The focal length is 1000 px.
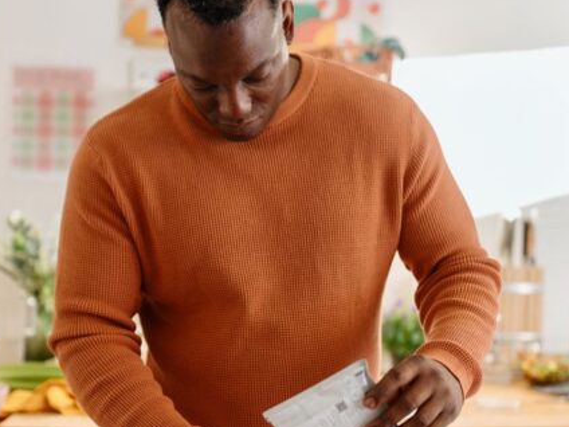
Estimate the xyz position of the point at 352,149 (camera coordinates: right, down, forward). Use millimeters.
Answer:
(97, -91, 1430)

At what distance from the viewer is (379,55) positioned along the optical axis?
9.82ft

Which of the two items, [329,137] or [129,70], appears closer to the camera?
[329,137]

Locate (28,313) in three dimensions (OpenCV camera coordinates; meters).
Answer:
(-0.76, 0.30, 2.97)

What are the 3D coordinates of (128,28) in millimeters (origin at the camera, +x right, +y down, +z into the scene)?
(-475, -561, 3042)

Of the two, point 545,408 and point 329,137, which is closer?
point 329,137

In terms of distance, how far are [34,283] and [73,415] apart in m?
0.57

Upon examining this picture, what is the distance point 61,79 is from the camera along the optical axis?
3026 mm

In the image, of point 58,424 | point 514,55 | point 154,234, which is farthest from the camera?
point 514,55

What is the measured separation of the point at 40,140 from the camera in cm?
302

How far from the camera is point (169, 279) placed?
1382 millimetres

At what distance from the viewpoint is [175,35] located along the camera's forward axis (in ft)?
4.05

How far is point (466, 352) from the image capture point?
131 cm

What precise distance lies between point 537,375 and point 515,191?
0.62m

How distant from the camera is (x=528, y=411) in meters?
2.69

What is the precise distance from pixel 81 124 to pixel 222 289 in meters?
1.82

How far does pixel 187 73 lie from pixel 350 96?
32cm

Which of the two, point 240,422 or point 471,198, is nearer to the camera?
point 240,422

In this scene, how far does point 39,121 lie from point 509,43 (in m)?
1.52

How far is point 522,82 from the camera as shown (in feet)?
8.97

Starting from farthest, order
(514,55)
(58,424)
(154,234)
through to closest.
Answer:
(514,55) > (58,424) > (154,234)

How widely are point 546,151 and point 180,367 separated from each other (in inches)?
63.4

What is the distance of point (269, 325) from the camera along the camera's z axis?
136 cm
